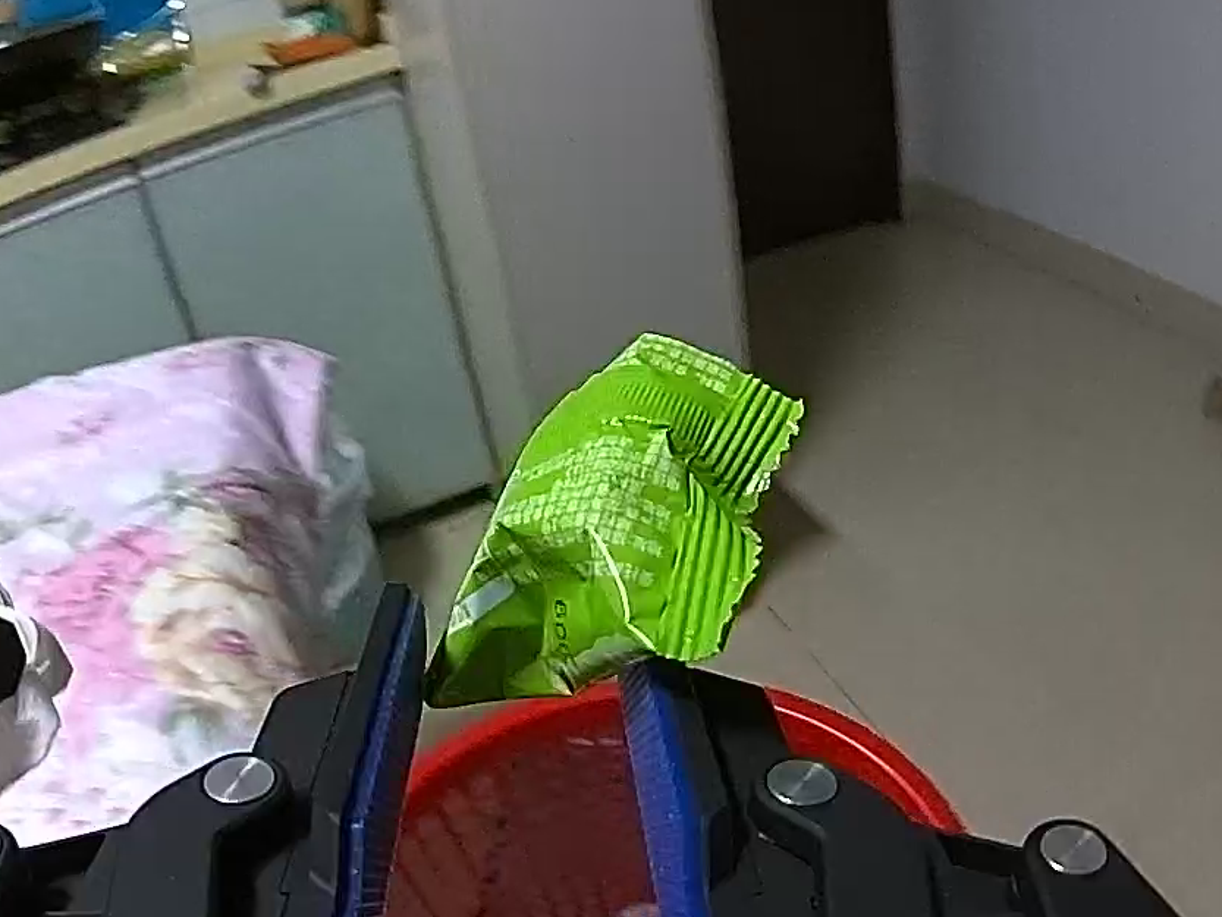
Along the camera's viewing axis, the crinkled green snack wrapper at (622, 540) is 11.4 centimeters out.
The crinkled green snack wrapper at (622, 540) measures 3.6 centimeters across.
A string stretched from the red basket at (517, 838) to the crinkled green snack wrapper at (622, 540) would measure 24.5 centimeters.
